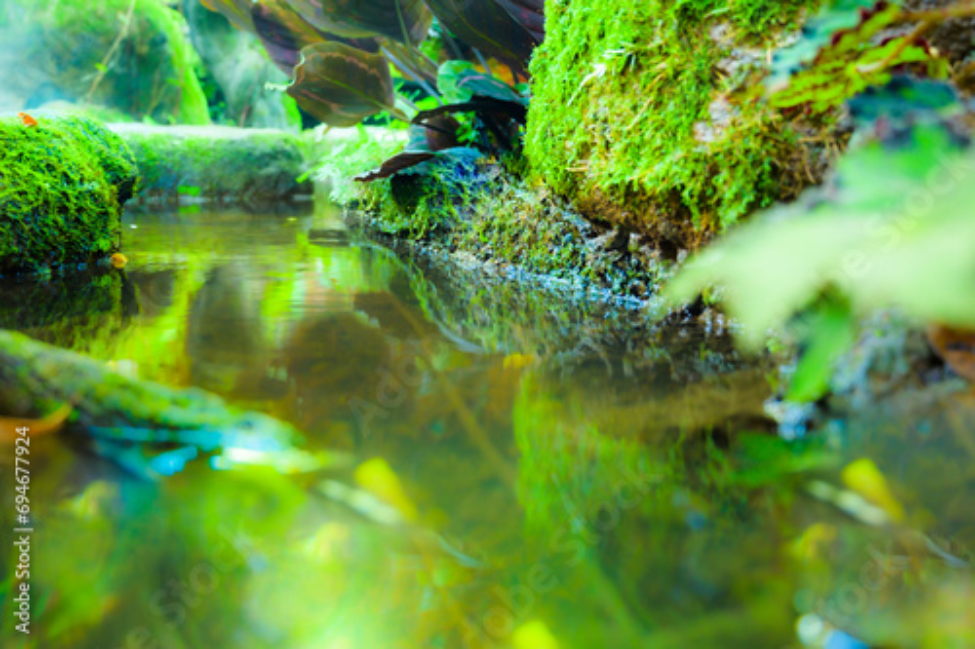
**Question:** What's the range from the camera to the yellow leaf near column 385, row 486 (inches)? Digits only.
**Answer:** 19.8

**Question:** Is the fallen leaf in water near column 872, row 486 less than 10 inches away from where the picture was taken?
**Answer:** No

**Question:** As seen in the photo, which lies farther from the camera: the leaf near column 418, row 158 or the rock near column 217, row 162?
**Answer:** rock

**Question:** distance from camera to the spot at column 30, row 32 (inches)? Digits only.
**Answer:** 90.0

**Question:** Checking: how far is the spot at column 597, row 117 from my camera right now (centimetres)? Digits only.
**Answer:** 79.2

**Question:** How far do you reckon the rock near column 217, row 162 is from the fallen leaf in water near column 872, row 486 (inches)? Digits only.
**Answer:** 62.8

